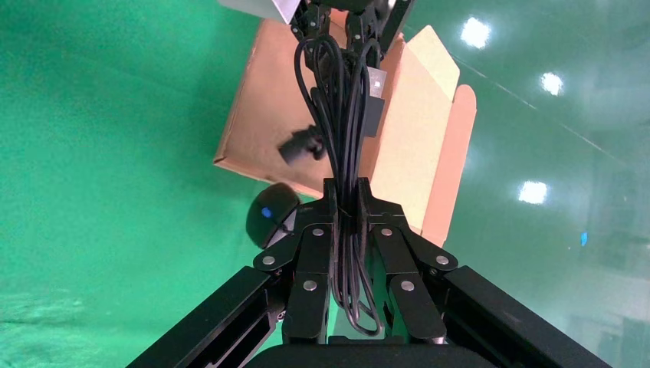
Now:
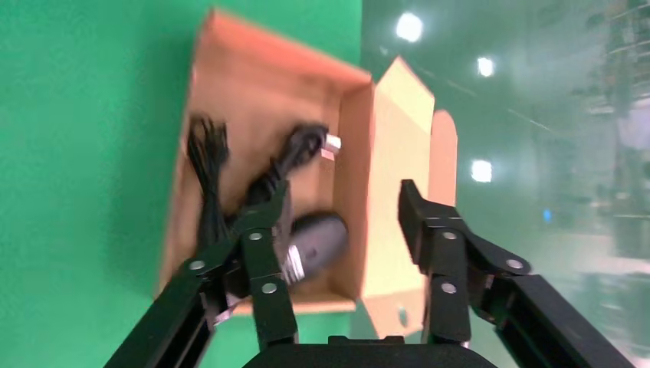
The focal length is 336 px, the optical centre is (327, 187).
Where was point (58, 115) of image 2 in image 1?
[176, 14]
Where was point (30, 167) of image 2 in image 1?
[154, 46]
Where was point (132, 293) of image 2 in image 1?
[204, 150]
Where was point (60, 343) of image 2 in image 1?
[155, 168]
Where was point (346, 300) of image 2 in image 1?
hidden
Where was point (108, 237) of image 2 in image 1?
[194, 106]
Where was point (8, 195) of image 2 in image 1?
[140, 62]
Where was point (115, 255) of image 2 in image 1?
[197, 120]
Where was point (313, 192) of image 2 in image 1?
hidden
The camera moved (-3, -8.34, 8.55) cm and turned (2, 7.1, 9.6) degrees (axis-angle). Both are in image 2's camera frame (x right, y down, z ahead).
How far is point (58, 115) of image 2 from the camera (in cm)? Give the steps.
Same point in image 1: (176, 14)
Lens distortion: small
Without the rotation = (176, 14) rotated by (-2, -7.1, -9.6) degrees = (98, 49)
Parallax in y = 49 - 115 = -66 px
Pixels from centre = 49 - 187 = -138 px
Depth = (focal length * move down - pixels from centre * move ahead) / parallax = (336 * (-8.34) - (-138) * 8.55) / (-66) = (-2802.24 - (-1179.9)) / (-66) = -1622.34 / (-66) = 24.6 cm
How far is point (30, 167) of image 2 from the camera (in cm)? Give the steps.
Same point in image 1: (154, 46)
Lens distortion: small
Without the rotation = (154, 46) rotated by (-2, -7.1, -9.6) degrees = (78, 85)
Parallax in y = 85 - 167 = -82 px
Pixels from centre = 85 - 187 = -102 px
Depth = (focal length * move down - pixels from centre * move ahead) / parallax = (336 * (-8.34) - (-102) * 8.55) / (-82) = (-2802.24 - (-872.1)) / (-82) = -1930.14 / (-82) = 23.5 cm
